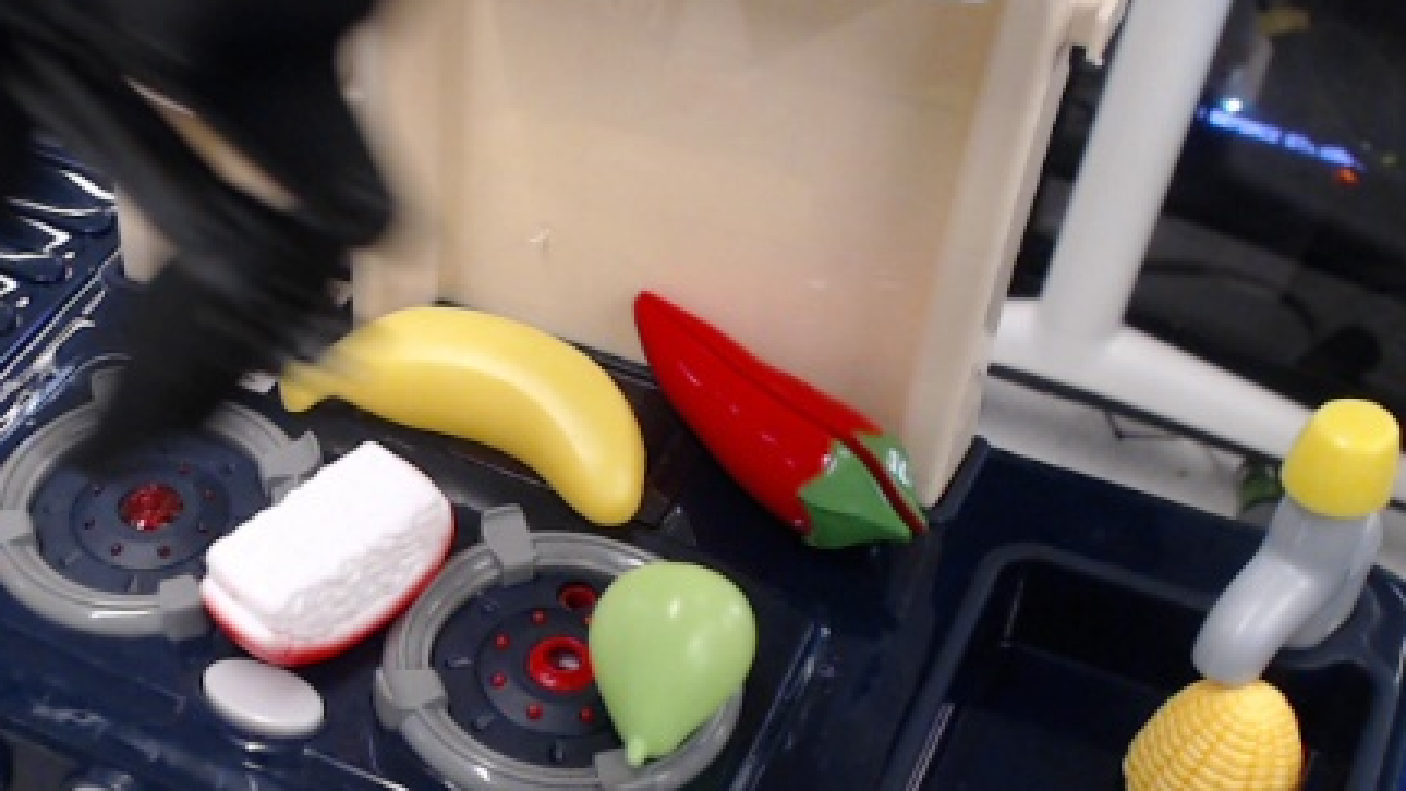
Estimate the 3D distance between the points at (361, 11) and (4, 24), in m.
0.051
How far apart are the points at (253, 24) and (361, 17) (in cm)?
2.2
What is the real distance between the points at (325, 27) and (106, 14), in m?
0.034
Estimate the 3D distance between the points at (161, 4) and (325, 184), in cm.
3.0
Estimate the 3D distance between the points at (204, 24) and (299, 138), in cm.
1.9
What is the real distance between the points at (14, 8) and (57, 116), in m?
0.016
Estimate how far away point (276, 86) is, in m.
0.267
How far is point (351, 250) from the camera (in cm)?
25.4
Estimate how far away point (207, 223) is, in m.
0.273
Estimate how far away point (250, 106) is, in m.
0.263
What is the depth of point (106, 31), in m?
0.260
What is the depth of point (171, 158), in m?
0.278
